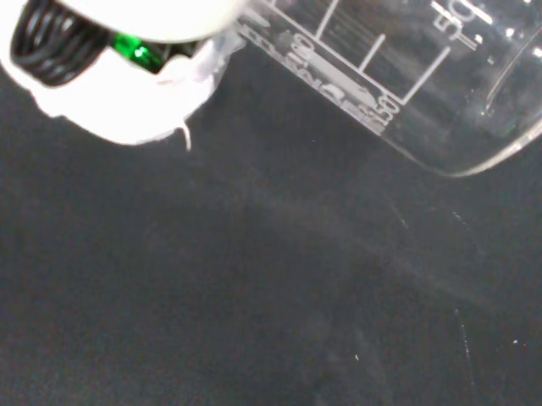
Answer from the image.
**Camera distance of pixel (232, 296)?**
approx. 24cm

**Camera distance of pixel (271, 253)?**
approx. 25cm

**Camera distance of pixel (472, 379)?**
approx. 27cm

**Camera distance of pixel (435, 184)?**
approx. 29cm

**Camera distance of pixel (218, 247)?**
approx. 24cm

